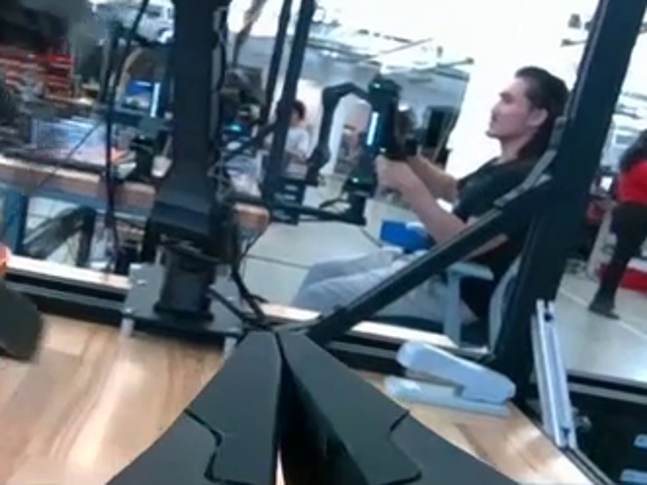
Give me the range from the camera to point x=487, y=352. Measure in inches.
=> 28.4 inches
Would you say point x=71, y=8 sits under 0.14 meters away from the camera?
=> no
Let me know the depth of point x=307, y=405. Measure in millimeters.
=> 81 millimeters
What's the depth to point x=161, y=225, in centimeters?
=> 62.7 centimeters
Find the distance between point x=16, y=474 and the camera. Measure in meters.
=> 0.361 meters
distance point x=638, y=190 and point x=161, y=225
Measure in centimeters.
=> 446.1 centimeters
